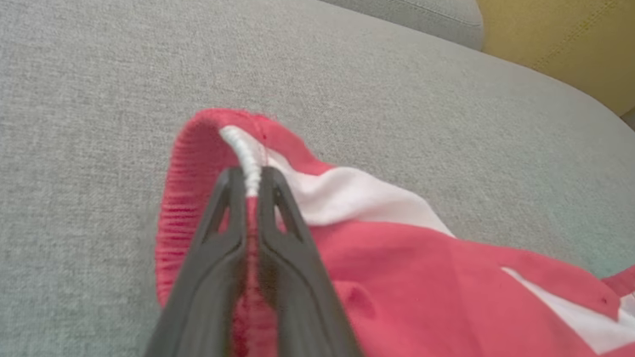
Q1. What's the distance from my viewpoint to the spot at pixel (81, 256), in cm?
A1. The spot at pixel (81, 256) appears at a camera distance of 11.6 centimetres.

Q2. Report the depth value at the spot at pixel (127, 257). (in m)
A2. From where the picture was taken, the spot at pixel (127, 257) is about 0.123 metres away.

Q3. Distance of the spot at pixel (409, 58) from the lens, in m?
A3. Seen from the camera, the spot at pixel (409, 58) lies at a depth of 0.327 metres.

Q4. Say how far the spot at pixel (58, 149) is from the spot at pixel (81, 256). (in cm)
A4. The spot at pixel (58, 149) and the spot at pixel (81, 256) are 3.9 centimetres apart.

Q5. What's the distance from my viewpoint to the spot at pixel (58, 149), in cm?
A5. Measured from the camera, the spot at pixel (58, 149) is 12.8 centimetres away.

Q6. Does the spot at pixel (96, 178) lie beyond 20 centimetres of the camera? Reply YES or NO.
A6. NO.

